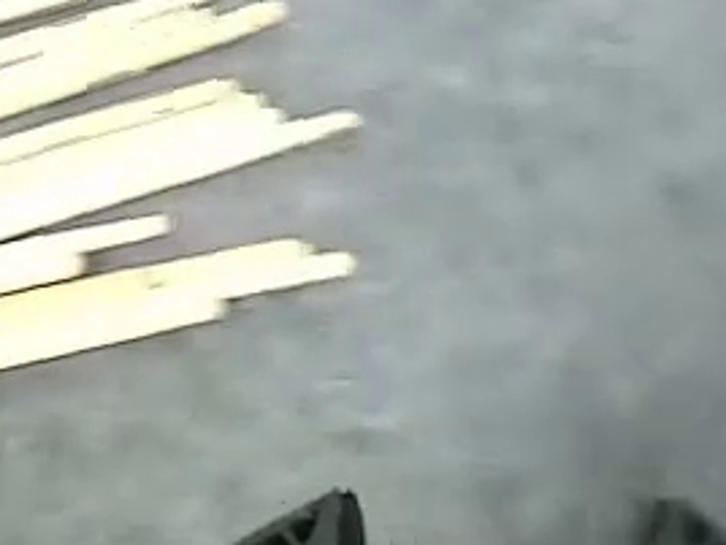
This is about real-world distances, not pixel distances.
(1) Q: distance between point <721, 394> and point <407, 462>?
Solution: 72 mm.
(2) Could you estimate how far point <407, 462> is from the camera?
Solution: 258 mm.
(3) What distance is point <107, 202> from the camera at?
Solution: 277 mm.
